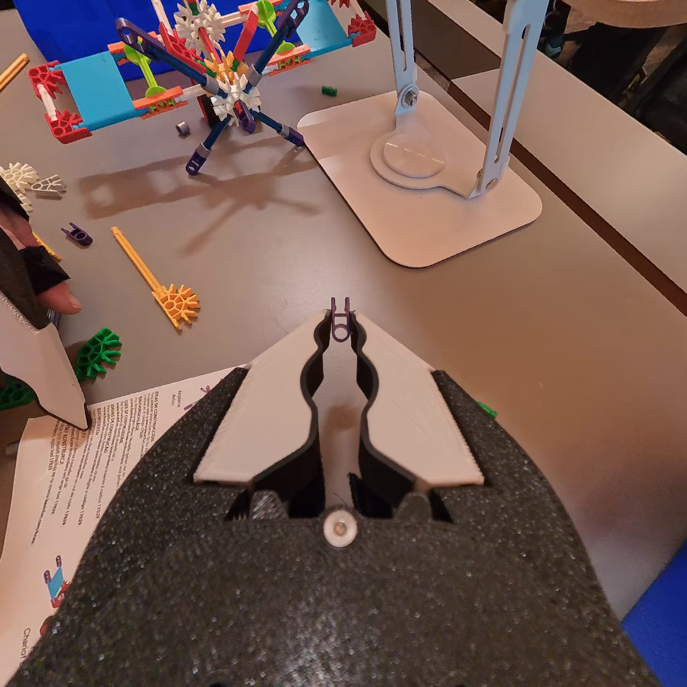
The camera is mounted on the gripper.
How far is the colourful model at 200,74 to the surface at 243,377? Tell me briefly.
~233 mm
How far is the surface at 505,138 to the surface at 598,487? Tell me briefly.
~243 mm
How far is the surface at 646,534 to the surface at 316,244? Tell me briefly.
~287 mm
How far is the surface at 112,299 to the surface at 53,294? Tell me briefly.
~42 mm
